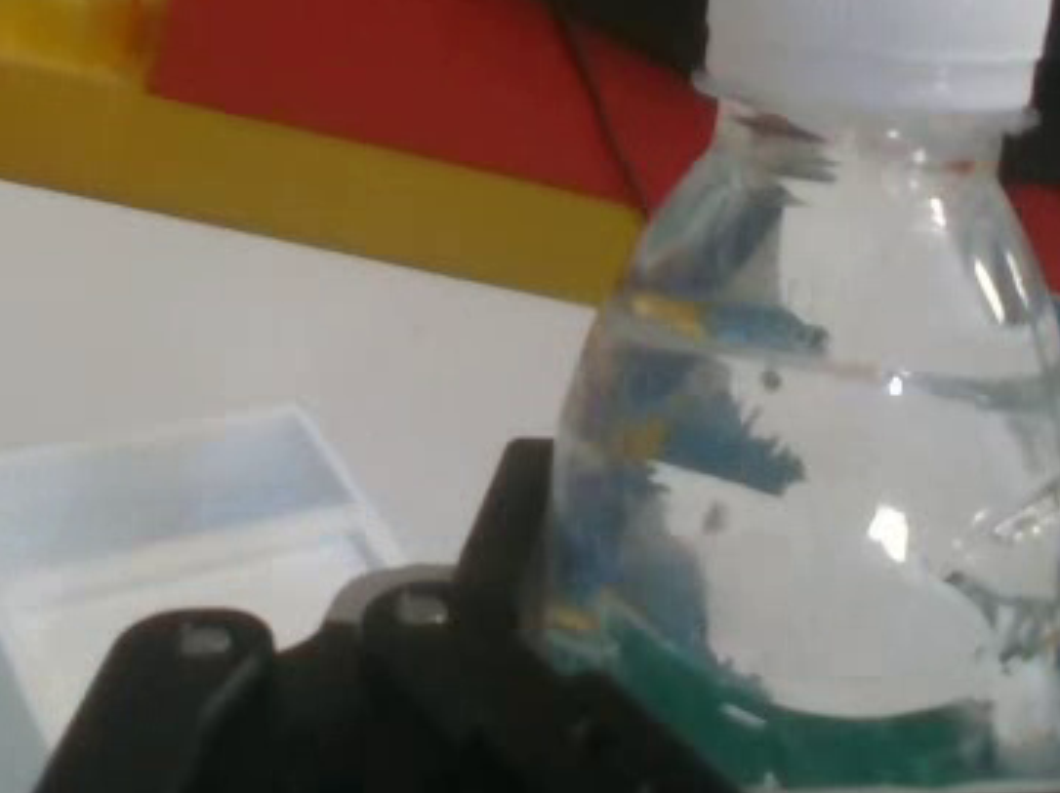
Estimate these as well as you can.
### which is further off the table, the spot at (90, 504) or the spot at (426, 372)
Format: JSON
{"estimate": "spot at (90, 504)"}

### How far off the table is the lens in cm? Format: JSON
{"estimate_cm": 38.4}

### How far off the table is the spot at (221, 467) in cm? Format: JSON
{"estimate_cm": 6.6}

